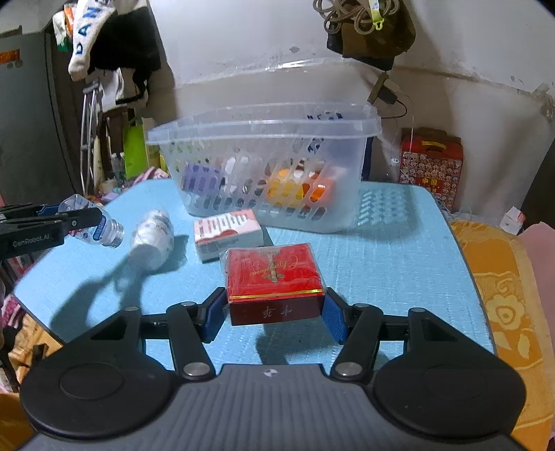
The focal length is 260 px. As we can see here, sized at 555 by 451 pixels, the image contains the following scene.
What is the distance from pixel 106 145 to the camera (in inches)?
52.78

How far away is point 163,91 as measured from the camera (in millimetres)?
1105

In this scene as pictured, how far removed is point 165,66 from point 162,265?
1.237 metres

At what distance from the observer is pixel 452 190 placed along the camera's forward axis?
86.5cm

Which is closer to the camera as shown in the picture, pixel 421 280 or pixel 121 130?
pixel 421 280

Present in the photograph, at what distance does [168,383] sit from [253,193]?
25.8cm

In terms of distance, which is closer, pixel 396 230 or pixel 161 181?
pixel 396 230

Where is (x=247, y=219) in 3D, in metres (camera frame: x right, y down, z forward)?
(-0.030, -0.015, 0.279)

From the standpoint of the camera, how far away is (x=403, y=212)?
0.316 metres

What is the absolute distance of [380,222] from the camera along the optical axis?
302 mm

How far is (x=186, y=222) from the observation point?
34.5cm

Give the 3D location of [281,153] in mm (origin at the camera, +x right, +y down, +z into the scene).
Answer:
(6, -77, 246)

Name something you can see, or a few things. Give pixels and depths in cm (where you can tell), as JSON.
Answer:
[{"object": "orange blanket", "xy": [503, 278]}, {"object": "white wrapped roll", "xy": [153, 239], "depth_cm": 24.1}, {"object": "blue table", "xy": [388, 249], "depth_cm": 25.7}, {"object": "red wrapped box", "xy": [273, 278], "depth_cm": 13.7}, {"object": "clear slotted basket", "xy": [263, 139]}, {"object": "red patterned box", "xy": [432, 159], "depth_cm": 83.3}]

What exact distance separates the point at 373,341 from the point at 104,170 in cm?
179.8

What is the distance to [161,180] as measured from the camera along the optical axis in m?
0.508

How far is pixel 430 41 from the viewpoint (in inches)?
24.65

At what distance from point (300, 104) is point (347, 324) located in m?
0.367

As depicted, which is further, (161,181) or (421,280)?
(161,181)
